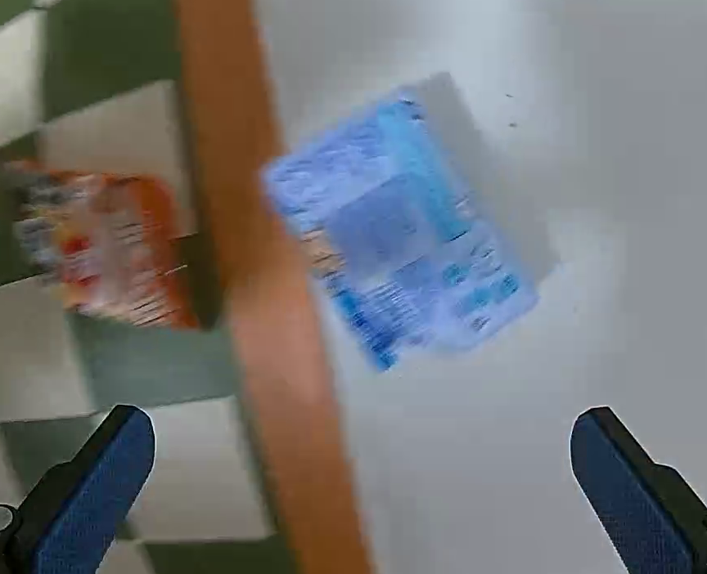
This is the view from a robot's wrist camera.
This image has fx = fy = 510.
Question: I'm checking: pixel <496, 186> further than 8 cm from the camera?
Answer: yep

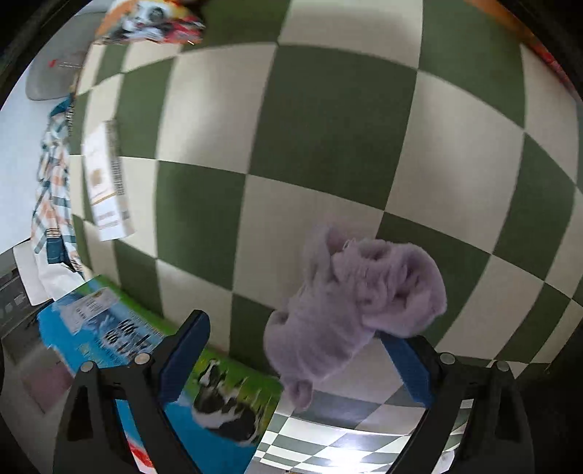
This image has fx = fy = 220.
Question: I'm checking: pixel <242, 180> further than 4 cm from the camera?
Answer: yep

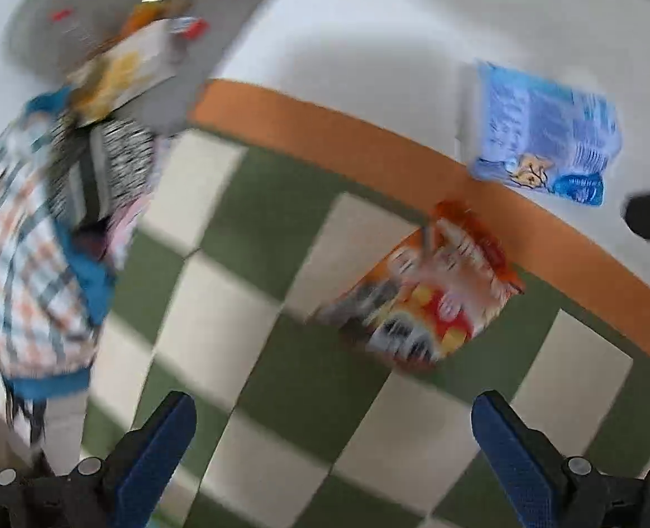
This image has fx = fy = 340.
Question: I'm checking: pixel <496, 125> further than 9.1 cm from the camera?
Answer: yep

